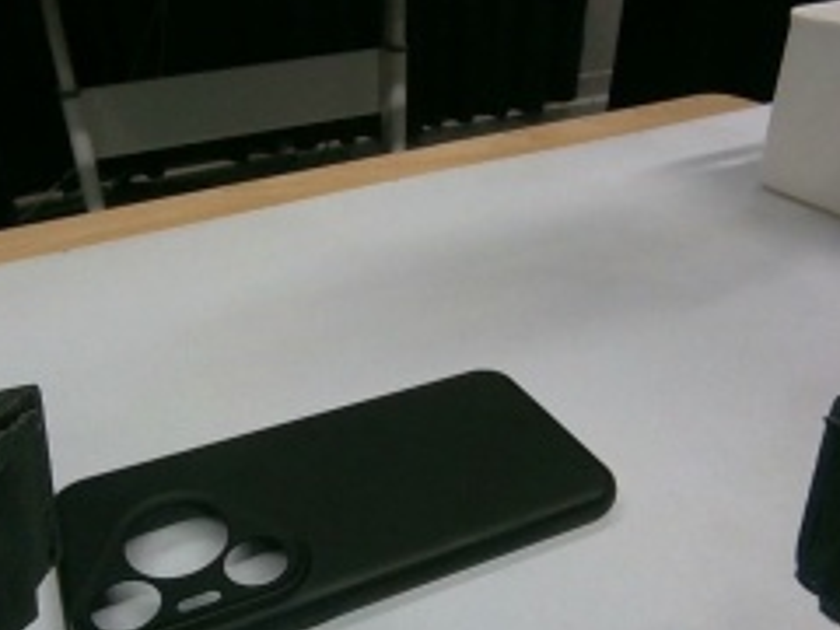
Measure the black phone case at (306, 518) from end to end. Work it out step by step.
Physical span ≈ 16.1 cm
Edge pixels: (64, 599), (565, 432)
Span in the image = √((565 − 64)² + (599 − 432)²) = 528 px
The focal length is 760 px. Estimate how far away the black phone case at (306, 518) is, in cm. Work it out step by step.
Distance = focal length × physical span / span in the image = 760 × 16.1 / 528 = 23.2 cm
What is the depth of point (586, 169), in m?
0.484
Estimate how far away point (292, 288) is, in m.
0.360
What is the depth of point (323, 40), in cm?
193.8
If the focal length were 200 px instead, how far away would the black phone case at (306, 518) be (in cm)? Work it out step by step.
Distance = focal length × physical span / span in the image = 200 × 16.1 / 528 = 6.1 cm
